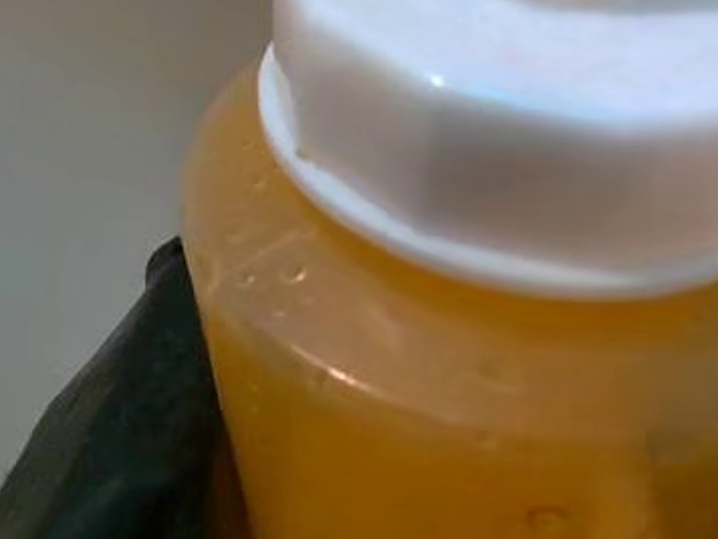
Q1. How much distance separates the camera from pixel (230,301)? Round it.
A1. 6 cm

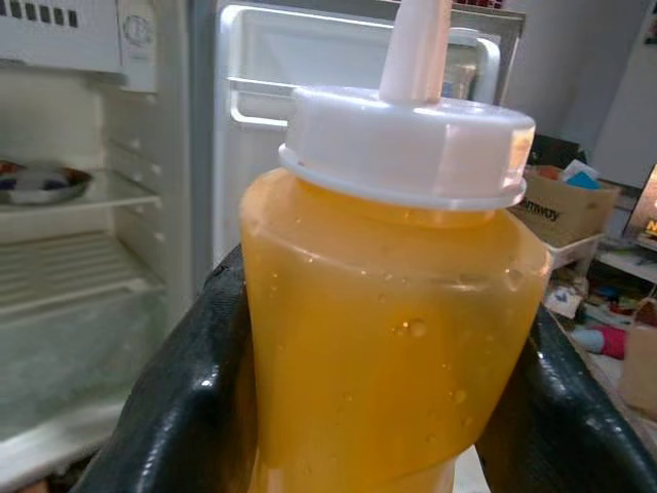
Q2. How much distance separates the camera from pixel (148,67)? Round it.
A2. 63 cm

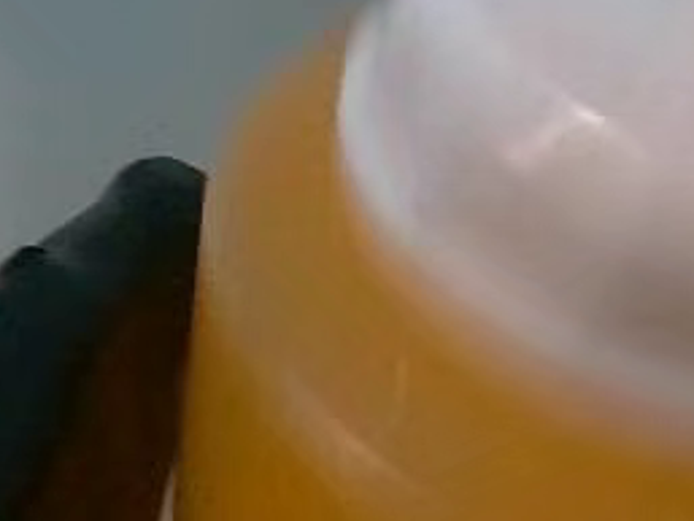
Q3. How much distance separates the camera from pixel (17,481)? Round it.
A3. 6 cm

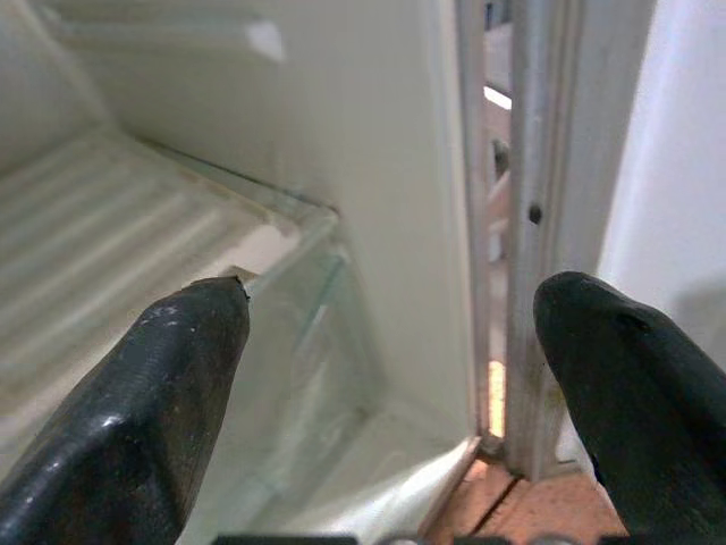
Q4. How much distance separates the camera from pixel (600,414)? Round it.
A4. 8 cm

